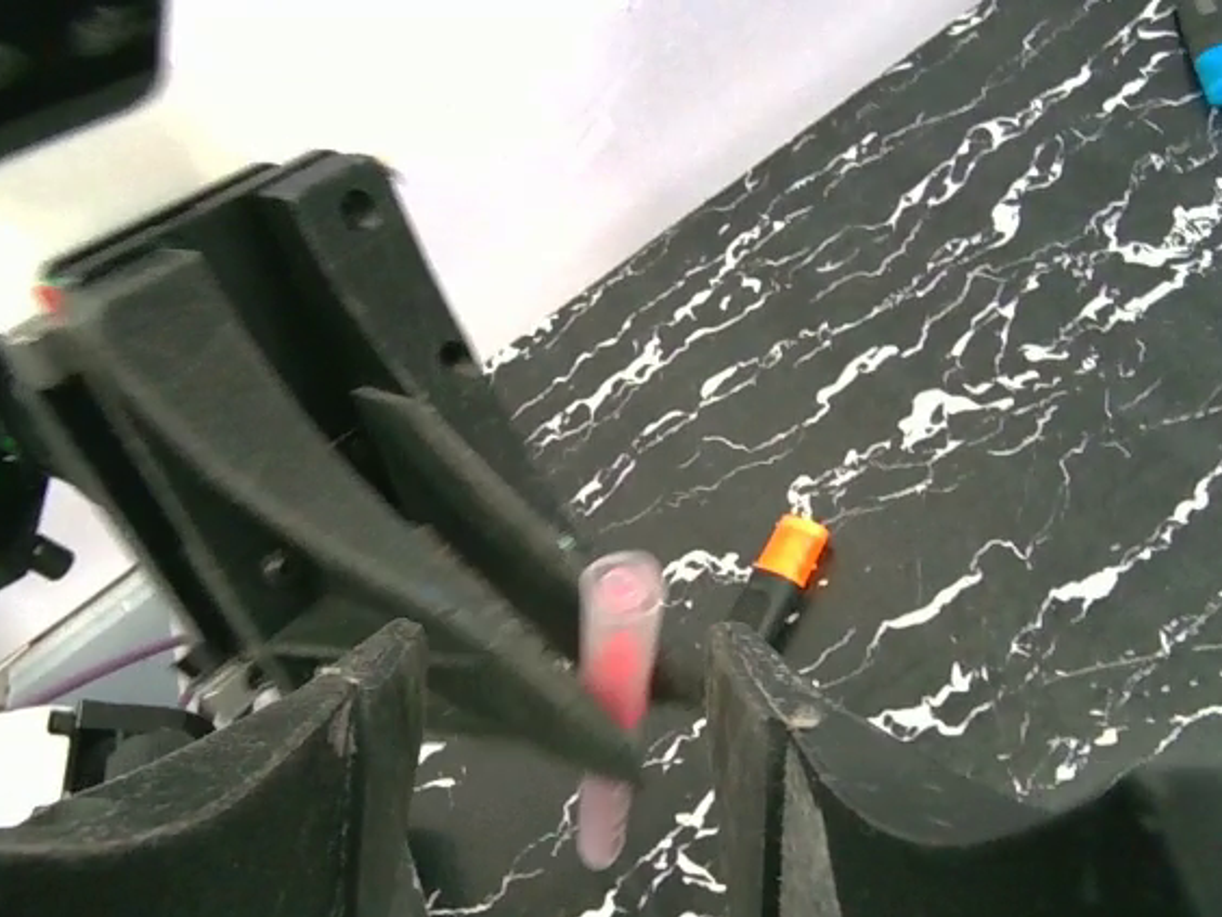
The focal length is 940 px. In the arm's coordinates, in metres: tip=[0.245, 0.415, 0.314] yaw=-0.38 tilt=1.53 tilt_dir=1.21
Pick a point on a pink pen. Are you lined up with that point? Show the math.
Pink pen: at (620, 579)
Spot straight below the gripper: (610, 690)
Error right in the picture ≈ 0.008 m
Error up in the picture ≈ 0.013 m
Picture right, in the arm's axes = (cos(yaw), sin(yaw)) = (cos(-0.38), sin(-0.38)) = (0.929, -0.371)
Picture up, in the arm's axes = (-sin(yaw), cos(yaw)) = (0.371, 0.929)
Move = error right × picture right + error up × picture up = 0.008 × (0.929, -0.371) + 0.013 × (0.371, 0.929) = (0.012, 0.009) m
Goal = tip + move = (0.245, 0.415) + (0.012, 0.009) = (0.257, 0.424) m
Length of the move = √(0.012² + 0.009²) = 0.015 m
Lined up (within 0.02 m)? 0.015 < 0.02, so yes
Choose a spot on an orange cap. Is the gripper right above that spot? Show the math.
Orange cap: at (798, 540)
Spot straight below the gripper: (610, 690)
Error right in the picture ≈ -0.007 m (measured in the arm's xy plane; from this camera angle, the point appears right of the landing spot)
Error up in the picture ≈ 0.201 m
Picture right, in the arm's axes = (cos(yaw), sin(yaw)) = (cos(-0.38), sin(-0.38)) = (0.929, -0.371)
Picture up, in the arm's axes = (-sin(yaw), cos(yaw)) = (0.371, 0.929)
Move = error right × picture right + error up × picture up = -0.007 × (0.929, -0.371) + 0.201 × (0.371, 0.929) = (0.068, 0.189) m
Goal = tip + move = (0.245, 0.415) + (0.068, 0.189) = (0.313, 0.604) m
Length of the move = √(0.068² + 0.189²) = 0.201 m
Lined up (within 0.02 m)? 0.201 ≥ 0.02, so no
